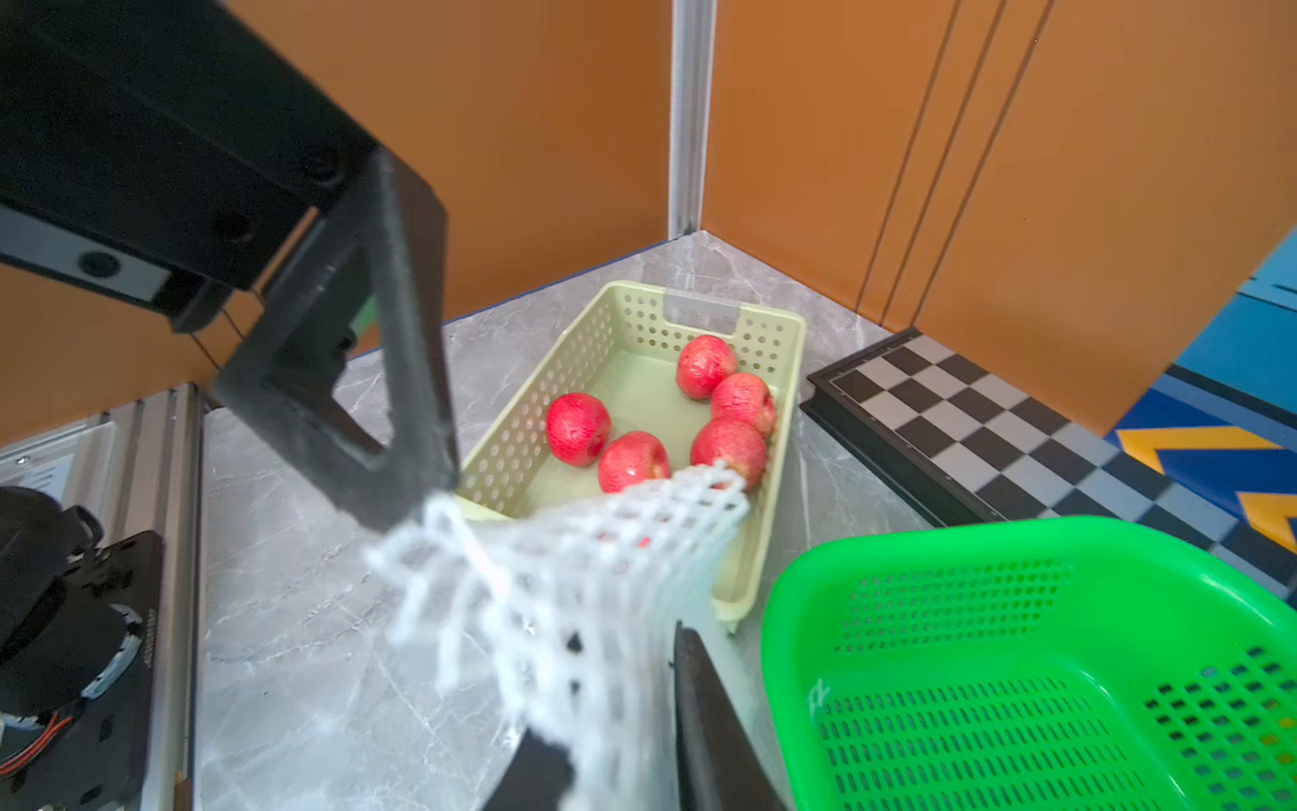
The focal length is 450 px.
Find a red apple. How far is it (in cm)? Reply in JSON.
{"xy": [578, 424], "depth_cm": 40.1}
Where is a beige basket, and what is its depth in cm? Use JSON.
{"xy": [610, 359], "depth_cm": 53.3}
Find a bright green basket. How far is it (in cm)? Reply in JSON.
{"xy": [1056, 663], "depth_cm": 29.8}
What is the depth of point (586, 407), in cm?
40.9
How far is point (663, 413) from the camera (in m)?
0.472
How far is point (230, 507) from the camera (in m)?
0.406
